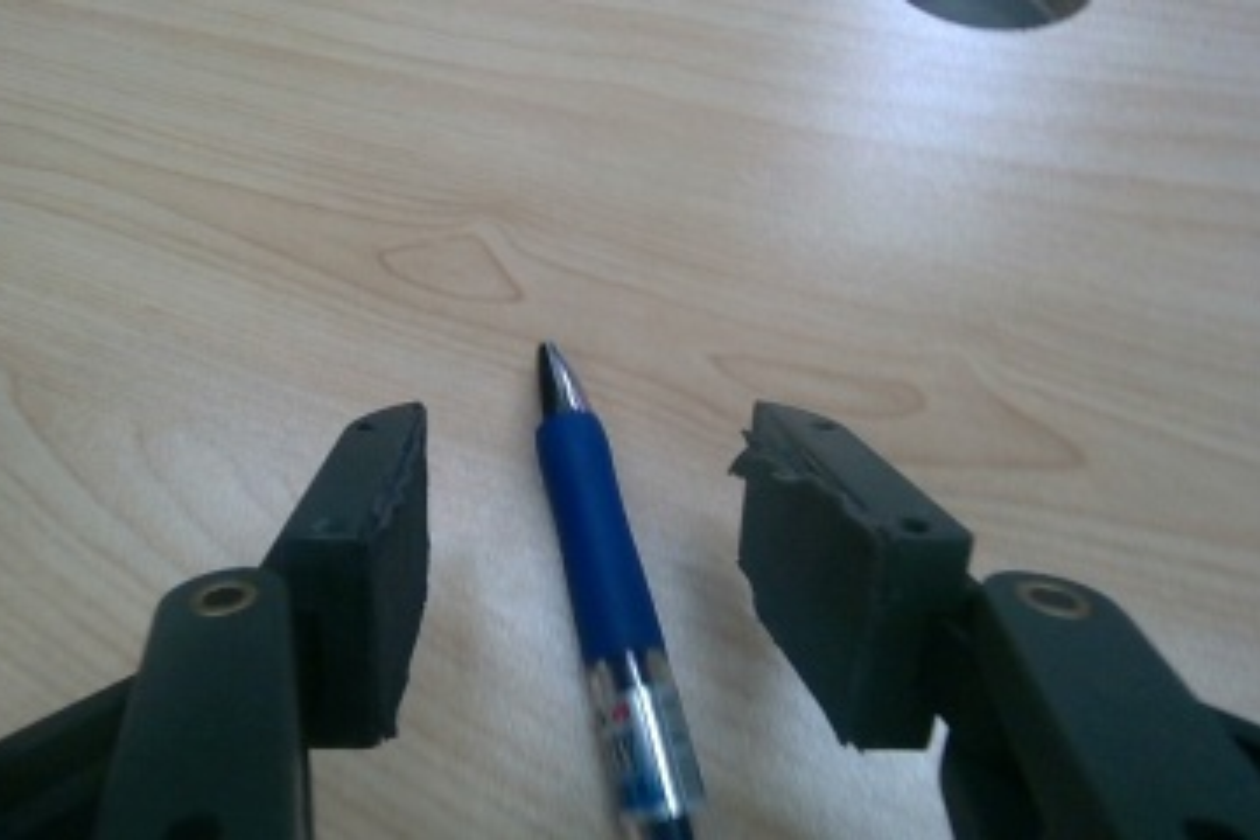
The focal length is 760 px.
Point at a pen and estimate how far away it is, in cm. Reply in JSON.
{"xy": [656, 782], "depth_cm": 9.8}
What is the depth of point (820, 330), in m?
0.14
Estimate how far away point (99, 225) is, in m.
0.16
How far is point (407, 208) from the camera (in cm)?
16.0
